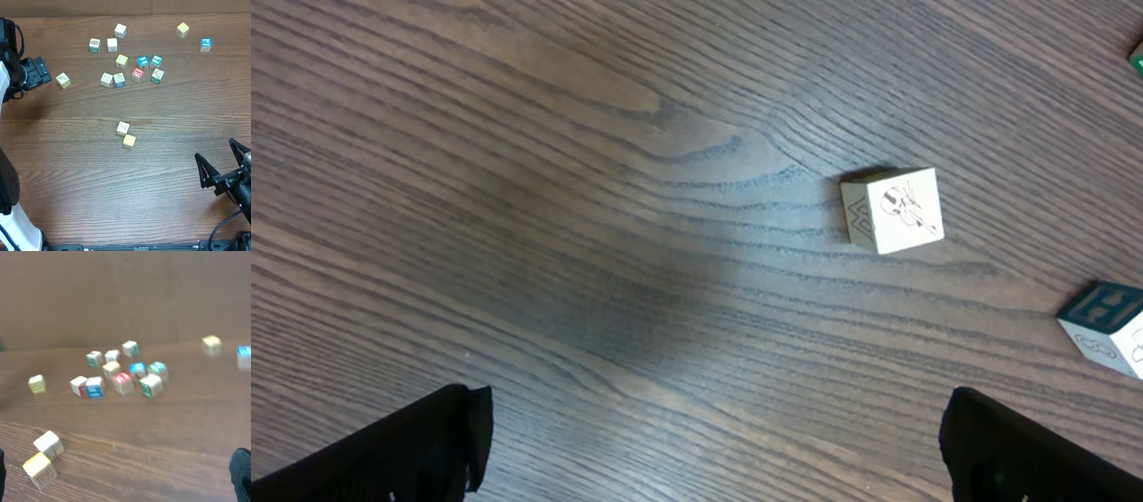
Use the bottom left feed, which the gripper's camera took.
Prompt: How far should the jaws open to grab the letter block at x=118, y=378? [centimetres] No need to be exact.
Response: around 4 centimetres

